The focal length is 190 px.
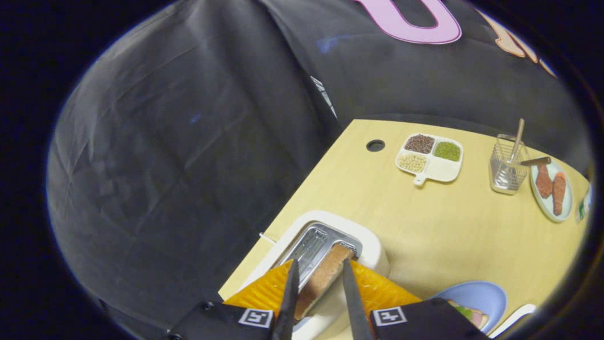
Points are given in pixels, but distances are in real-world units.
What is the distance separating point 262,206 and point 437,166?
1.851 ft

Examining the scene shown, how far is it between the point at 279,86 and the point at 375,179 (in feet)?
1.551

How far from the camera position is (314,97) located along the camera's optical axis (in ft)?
2.215

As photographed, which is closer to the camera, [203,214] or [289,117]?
[203,214]

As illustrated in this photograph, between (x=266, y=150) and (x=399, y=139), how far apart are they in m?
0.419

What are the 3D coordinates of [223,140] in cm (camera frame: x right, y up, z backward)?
(-23.9, 10.8, -52.5)

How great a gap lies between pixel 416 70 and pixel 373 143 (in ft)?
0.989

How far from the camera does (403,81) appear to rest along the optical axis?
449 mm

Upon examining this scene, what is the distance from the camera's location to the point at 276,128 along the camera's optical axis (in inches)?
24.61

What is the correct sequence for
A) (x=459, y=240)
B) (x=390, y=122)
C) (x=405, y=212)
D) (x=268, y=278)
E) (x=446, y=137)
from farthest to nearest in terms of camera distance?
(x=390, y=122) > (x=446, y=137) > (x=405, y=212) > (x=459, y=240) > (x=268, y=278)

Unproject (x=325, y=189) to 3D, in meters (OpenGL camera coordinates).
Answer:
(0.056, -0.054, -0.448)

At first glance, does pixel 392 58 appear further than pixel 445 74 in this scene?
Yes

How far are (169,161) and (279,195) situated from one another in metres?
0.416

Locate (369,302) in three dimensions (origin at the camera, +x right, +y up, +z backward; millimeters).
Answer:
(34, -79, -68)

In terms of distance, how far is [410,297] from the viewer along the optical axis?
64 mm

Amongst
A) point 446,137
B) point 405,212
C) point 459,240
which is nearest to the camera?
point 459,240

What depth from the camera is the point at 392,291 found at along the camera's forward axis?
75mm

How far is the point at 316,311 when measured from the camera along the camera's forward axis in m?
0.114

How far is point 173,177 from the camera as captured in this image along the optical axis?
17.48 inches

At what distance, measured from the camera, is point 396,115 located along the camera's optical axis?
565 mm

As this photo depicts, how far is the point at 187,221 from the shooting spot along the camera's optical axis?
48.6 cm

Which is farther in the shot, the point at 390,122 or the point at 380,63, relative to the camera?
the point at 390,122

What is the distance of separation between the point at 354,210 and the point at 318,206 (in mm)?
91
